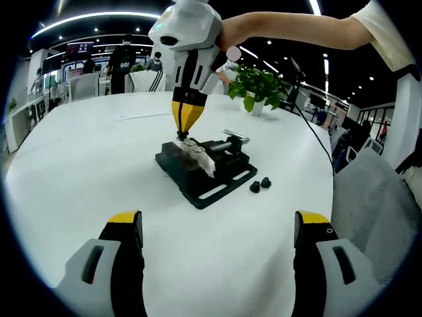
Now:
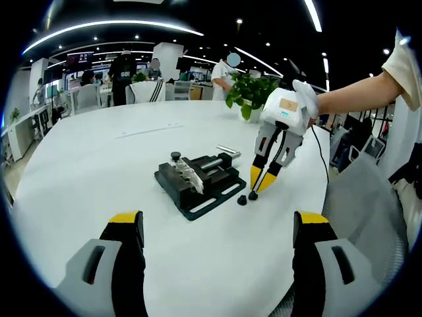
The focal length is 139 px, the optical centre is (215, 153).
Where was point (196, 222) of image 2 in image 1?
[205, 211]
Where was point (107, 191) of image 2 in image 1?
[100, 174]
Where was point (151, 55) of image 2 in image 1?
[150, 48]
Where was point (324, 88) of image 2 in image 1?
[323, 90]
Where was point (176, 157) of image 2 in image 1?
[183, 134]
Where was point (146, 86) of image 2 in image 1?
[146, 75]
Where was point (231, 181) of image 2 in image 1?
[241, 168]
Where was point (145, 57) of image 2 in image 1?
[144, 51]
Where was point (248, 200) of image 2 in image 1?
[261, 187]
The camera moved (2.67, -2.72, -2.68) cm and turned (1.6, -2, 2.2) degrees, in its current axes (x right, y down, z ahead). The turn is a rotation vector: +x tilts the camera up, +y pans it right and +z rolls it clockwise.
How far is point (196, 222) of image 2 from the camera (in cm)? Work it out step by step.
Same point in image 1: (205, 211)
Lens distortion: too large to triangulate
Depth by eye ≈ 19.8 cm
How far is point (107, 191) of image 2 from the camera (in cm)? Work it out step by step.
Same point in image 1: (100, 174)
Lens distortion: too large to triangulate
Depth by eye ≈ 20.3 cm
